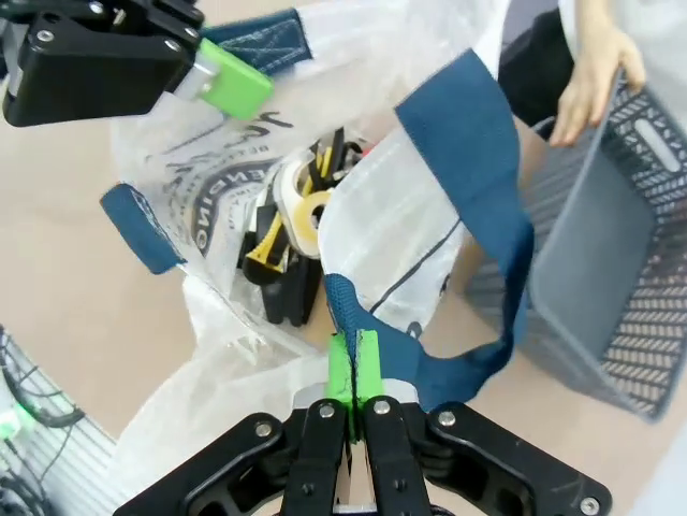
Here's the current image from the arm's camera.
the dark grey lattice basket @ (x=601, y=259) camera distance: 41.8 centimetres
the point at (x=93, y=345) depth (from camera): 38.5 centimetres
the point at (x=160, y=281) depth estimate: 39.2 centimetres
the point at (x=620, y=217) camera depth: 42.2 centimetres
